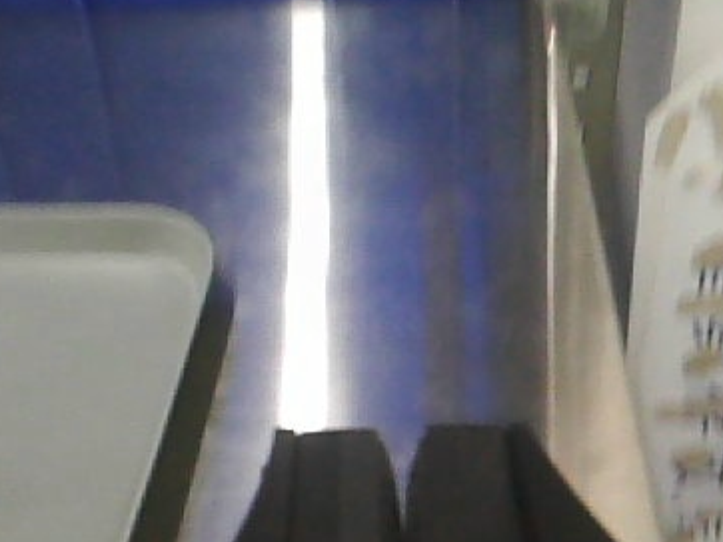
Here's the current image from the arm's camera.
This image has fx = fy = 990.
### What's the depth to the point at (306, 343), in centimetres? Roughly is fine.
Its depth is about 31 cm.

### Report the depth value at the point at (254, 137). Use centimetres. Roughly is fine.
Roughly 40 cm.

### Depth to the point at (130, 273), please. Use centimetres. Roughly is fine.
The camera is 34 cm from the point at (130, 273).

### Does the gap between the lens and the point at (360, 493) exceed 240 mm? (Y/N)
N

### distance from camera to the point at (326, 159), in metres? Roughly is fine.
0.39 m from the camera.

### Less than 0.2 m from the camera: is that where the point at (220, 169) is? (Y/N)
N

